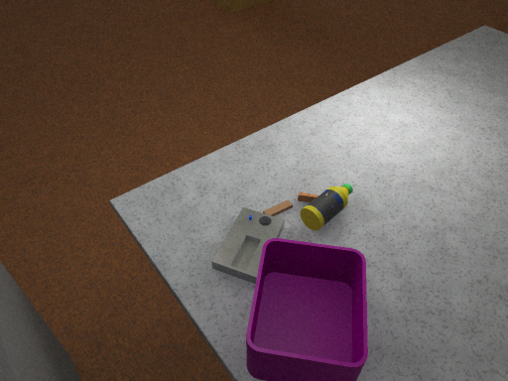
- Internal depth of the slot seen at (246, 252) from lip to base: 13 millimetres
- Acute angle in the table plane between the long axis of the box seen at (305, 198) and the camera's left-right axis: 11°
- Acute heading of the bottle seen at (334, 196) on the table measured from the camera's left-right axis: 44°
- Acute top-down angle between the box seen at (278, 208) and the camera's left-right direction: 31°
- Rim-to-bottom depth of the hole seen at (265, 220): 25 millimetres
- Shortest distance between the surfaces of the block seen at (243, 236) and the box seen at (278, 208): 8 millimetres
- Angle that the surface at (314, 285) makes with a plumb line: 90°
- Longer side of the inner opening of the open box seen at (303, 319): 237 millimetres
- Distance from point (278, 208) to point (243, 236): 141 millimetres
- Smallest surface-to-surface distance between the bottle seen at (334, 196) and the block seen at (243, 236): 46 millimetres
